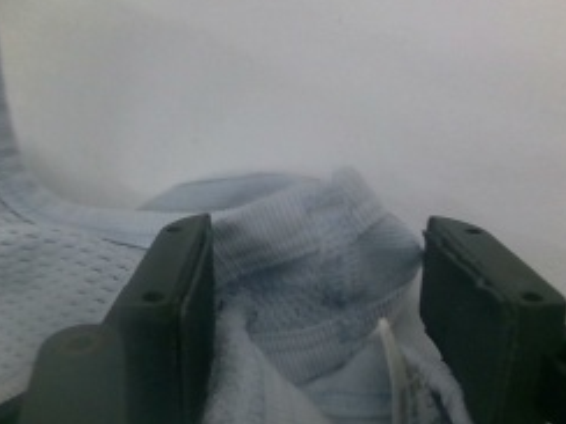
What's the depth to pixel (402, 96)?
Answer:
161 millimeters.
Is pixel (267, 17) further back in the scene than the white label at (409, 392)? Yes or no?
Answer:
Yes.
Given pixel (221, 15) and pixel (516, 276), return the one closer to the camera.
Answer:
Pixel (516, 276).
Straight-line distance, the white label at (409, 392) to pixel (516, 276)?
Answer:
31 millimeters.
